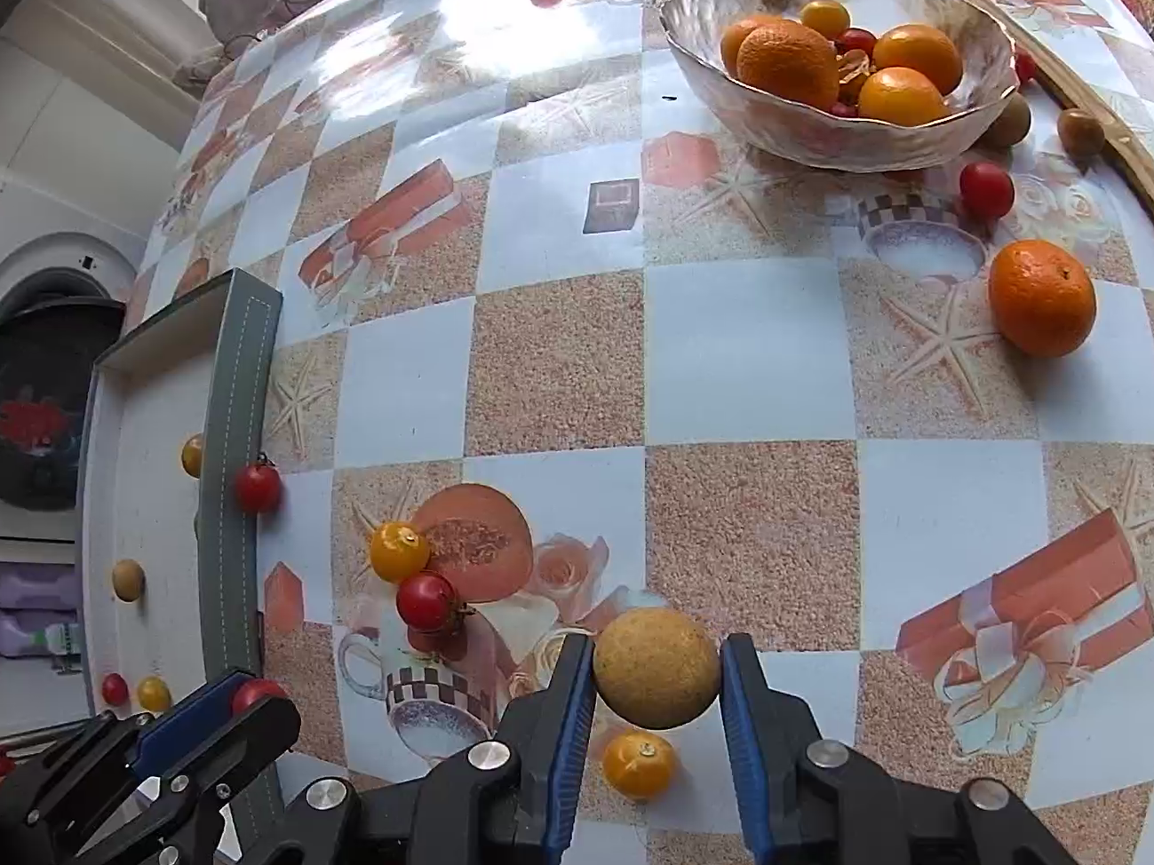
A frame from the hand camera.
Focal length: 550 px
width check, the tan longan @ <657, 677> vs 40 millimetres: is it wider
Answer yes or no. no
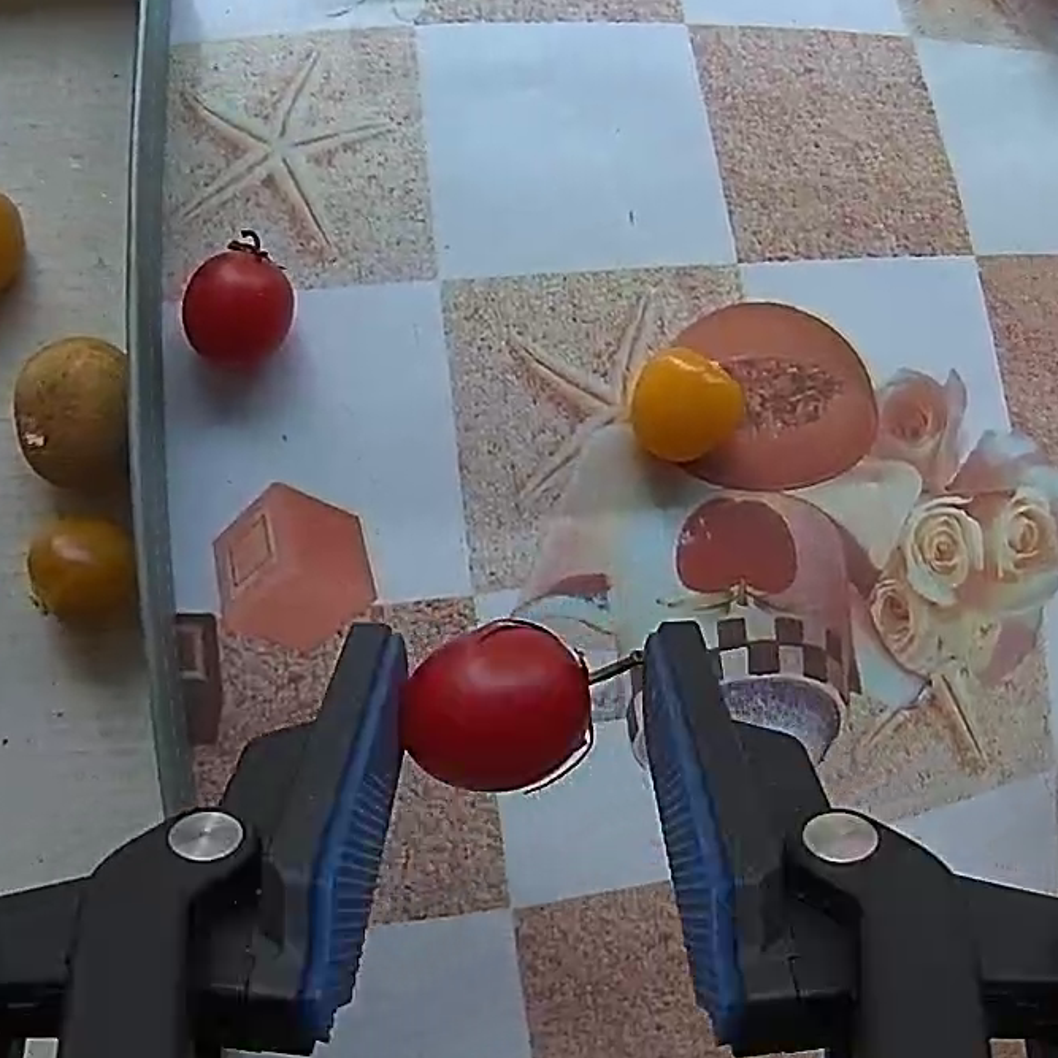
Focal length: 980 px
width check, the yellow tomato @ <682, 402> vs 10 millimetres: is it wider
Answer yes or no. yes
